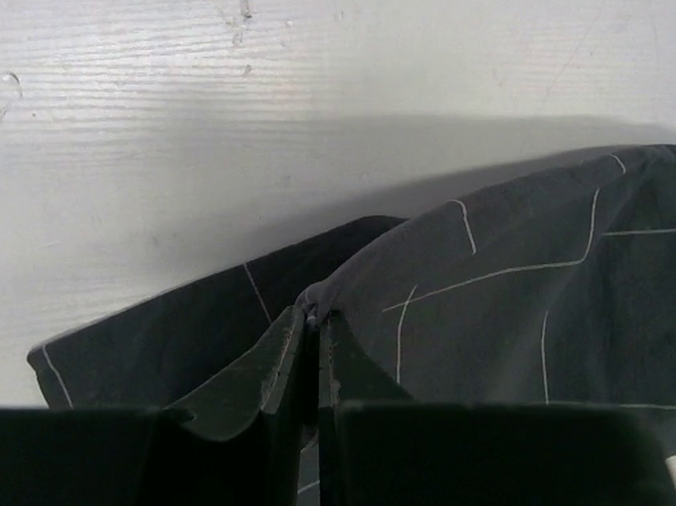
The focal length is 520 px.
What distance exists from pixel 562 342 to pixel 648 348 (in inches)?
2.12

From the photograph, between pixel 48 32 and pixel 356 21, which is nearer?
pixel 48 32

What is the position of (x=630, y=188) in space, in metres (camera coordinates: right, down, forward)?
(0.160, -0.036, 0.283)

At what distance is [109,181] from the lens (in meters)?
0.22

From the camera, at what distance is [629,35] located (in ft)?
0.86

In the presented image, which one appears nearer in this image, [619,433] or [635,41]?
[619,433]

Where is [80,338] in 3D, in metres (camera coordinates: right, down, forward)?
(-0.115, 0.038, 0.227)

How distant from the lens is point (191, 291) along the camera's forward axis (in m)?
0.23

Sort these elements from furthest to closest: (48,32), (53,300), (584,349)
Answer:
(584,349)
(53,300)
(48,32)

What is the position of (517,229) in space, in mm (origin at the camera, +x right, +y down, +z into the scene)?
(91, -12, 262)

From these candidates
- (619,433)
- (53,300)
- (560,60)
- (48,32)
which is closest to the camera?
(619,433)

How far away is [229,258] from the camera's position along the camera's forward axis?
0.23 metres

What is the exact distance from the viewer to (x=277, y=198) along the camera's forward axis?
0.23 m

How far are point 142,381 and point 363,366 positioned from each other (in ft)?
0.57

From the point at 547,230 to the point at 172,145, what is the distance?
0.617ft

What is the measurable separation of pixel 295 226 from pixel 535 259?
12.7cm

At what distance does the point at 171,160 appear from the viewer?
0.22 m

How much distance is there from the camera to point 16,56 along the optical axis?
19.8cm

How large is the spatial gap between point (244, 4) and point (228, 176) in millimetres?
71

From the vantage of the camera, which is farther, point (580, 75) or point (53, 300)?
point (580, 75)

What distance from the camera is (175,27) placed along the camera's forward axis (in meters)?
0.21

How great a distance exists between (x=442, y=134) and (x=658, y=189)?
139 millimetres

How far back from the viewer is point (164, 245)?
9.06 inches
